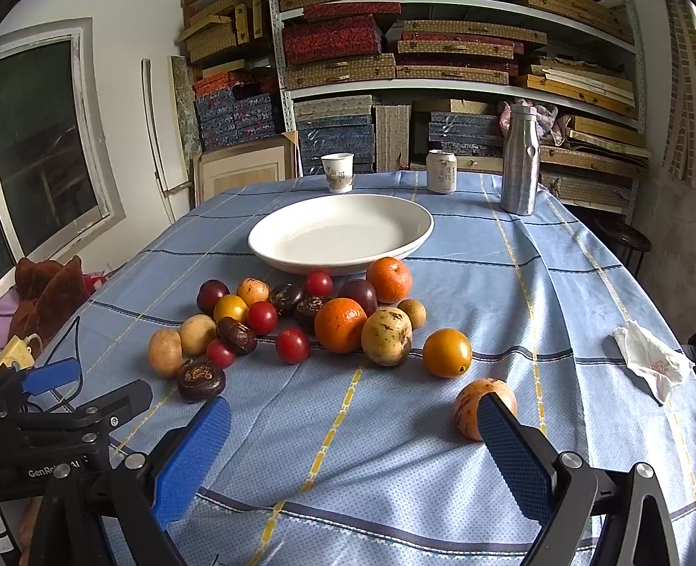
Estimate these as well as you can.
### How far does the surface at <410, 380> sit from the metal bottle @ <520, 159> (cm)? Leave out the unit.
46.0

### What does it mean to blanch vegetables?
Boil them briefly, then cool them quickly

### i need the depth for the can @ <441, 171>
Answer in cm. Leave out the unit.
58.4

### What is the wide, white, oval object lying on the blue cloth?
An empty plate or shallow dish

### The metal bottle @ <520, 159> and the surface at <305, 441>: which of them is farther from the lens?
metal bottle @ <520, 159>

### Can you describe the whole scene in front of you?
I'm facing a table covered with a blue cloth that has yellow and dark lines, with an assortment of round fruit and vegetable-like items grouped in front of a white dish. A cup, a can and a metal bottle stand towards the far end. Behind the table are shelves stacked with patterned boxes, and there's a window on the left.

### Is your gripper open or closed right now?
It's open.

